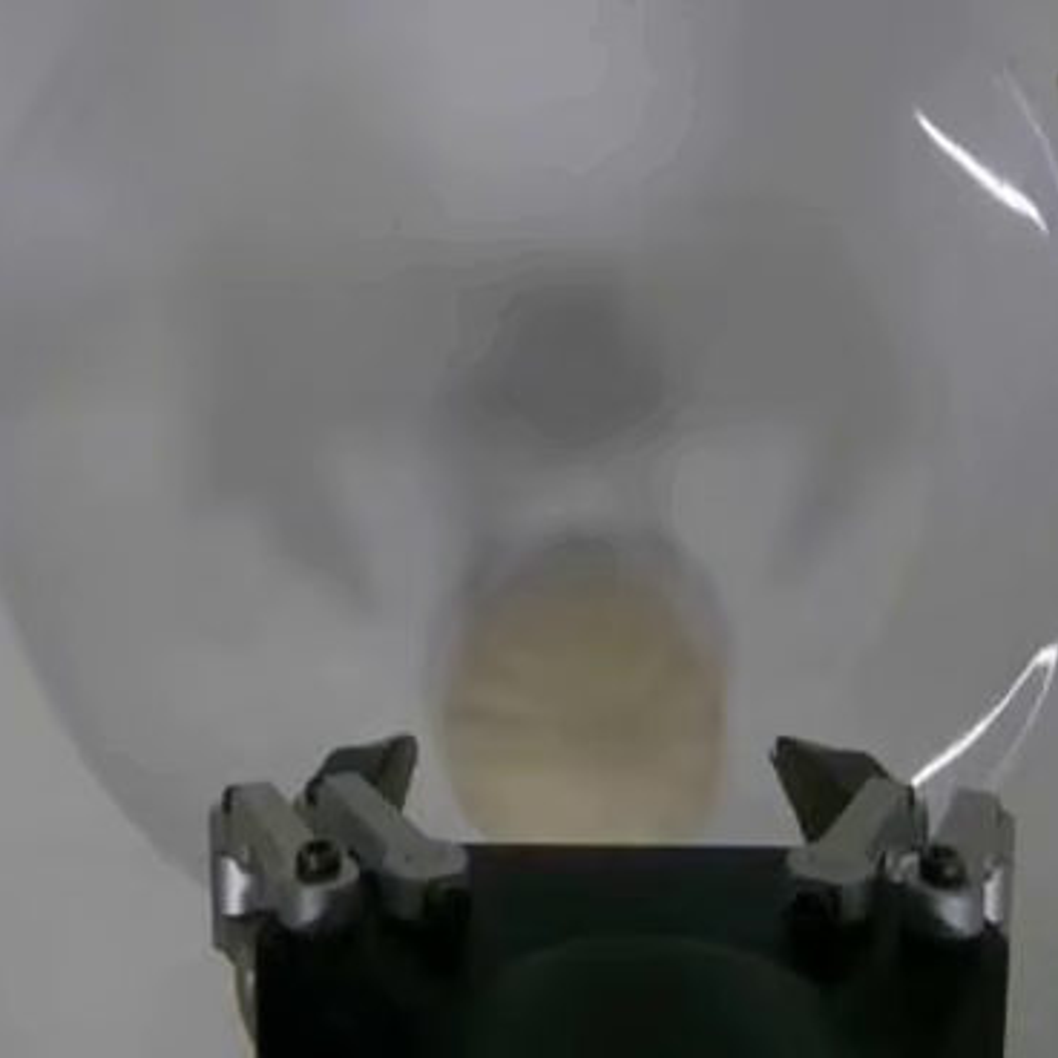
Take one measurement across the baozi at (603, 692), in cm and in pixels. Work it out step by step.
Real size ≈ 8.1 cm
Opposite edges: (447, 692), (720, 692)
Apparent size = 720 − 447 = 273 px
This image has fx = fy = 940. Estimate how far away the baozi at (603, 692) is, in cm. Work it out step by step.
Distance = focal length × real size ÷ apparent size = 940 × 8.1 ÷ 273 = 27.9 cm
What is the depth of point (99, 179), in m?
0.24
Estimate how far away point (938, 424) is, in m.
0.29
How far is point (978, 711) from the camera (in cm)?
30.1
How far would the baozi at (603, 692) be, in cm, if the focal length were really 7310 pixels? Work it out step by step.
Distance = focal length × real size ÷ apparent size = 7310 × 8.1 ÷ 273 = 216.9 cm
